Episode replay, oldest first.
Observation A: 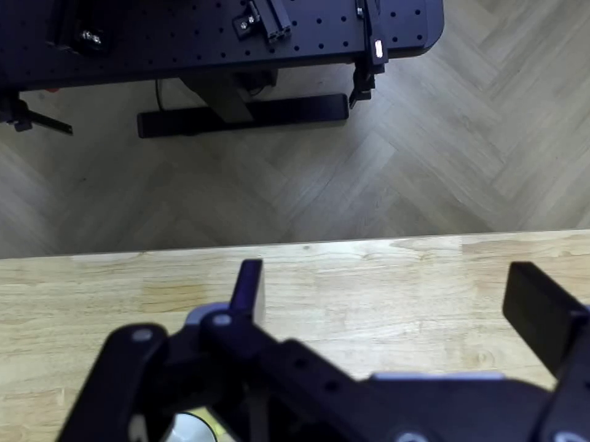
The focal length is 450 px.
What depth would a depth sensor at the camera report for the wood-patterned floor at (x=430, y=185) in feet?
4.4
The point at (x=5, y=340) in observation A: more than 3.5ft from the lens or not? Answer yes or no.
no
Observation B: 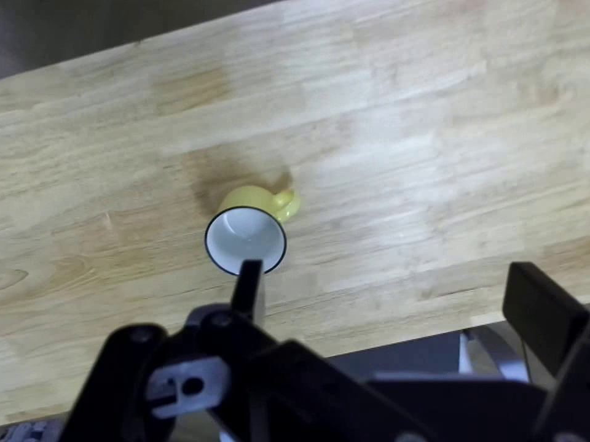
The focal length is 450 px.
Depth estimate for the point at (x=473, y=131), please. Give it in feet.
1.8
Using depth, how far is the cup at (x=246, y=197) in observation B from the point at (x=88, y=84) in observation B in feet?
0.8
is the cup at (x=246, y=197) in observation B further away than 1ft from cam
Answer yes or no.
yes
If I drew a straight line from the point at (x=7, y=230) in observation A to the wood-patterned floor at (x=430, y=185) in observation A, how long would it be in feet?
4.1
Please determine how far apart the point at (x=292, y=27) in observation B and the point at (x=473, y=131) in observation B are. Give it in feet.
0.8
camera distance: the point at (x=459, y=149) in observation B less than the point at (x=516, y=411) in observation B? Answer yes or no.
no
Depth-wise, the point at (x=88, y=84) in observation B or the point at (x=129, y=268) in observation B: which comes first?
point at (x=88, y=84) in observation B
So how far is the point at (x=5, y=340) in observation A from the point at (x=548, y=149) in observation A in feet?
4.6
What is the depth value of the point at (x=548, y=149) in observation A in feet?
4.4
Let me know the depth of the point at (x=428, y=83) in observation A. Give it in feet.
4.4
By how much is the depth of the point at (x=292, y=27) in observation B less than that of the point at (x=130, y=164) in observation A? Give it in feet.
2.7
